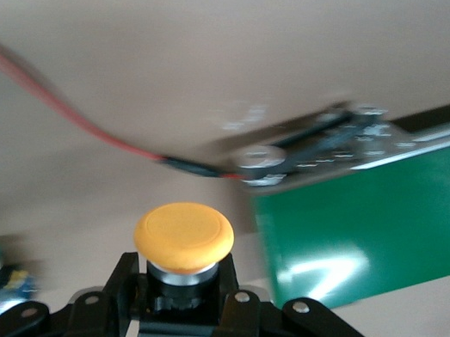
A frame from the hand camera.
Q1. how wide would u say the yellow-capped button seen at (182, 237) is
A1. About 1.5 inches.

